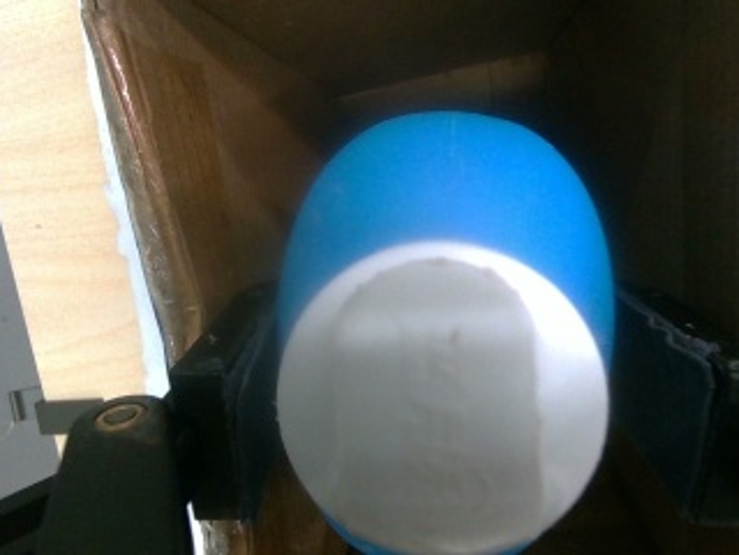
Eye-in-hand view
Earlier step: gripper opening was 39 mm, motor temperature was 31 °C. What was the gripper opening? The gripper opening was 39 mm.
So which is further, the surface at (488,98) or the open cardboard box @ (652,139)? It would be the surface at (488,98).
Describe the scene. A rounded blue object with a white, round end sits between the black fingers of a gripper. Behind it is the dark inside of an open cardboard box. A light wood-look surface shows at the left.
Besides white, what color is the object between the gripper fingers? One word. Blue
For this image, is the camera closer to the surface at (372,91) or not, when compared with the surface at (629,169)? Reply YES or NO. NO
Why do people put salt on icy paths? Salt lowers the freezing point of water, which helps the ice melt.
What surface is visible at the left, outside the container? It is a light surface with a wood grain look.
